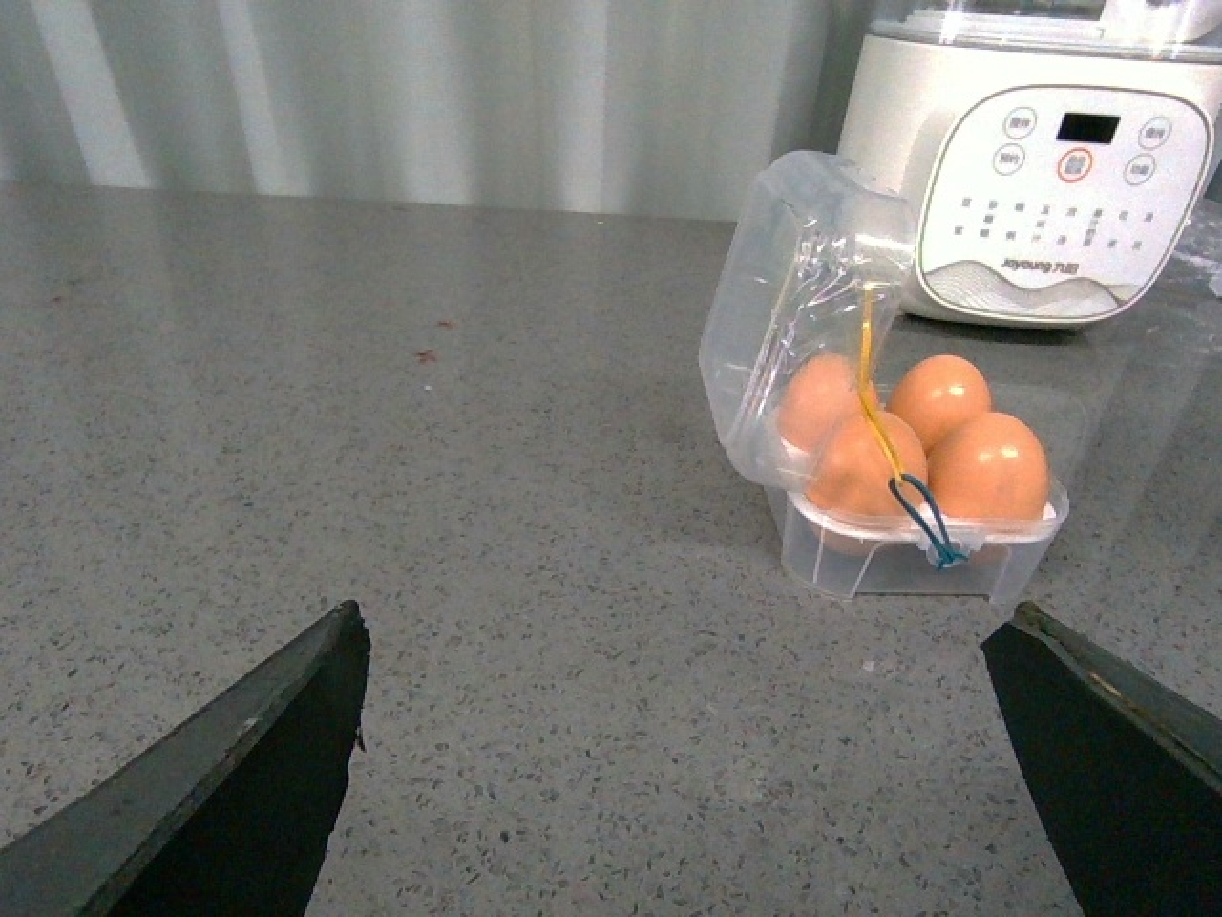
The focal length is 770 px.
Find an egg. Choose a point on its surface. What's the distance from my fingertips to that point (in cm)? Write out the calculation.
Where the fingertips would meet: at (677, 631), depth ≈ 10.2 cm
Egg: at (990, 463), depth ≈ 25.2 cm
Forward = object depth − fingertip depth = 25.2 − 10.2 = 15.0 cm
Right of the fingertips ≈ 11.7 cm
Down from the fingertips ≈ -2.4 cm
Total distance = √(forward² + right² + down²) = √(15.0² + 11.7² + (-2.4)²) = 19.2 cm
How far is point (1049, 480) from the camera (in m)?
0.261
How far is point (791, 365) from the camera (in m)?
0.227
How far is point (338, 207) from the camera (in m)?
0.723
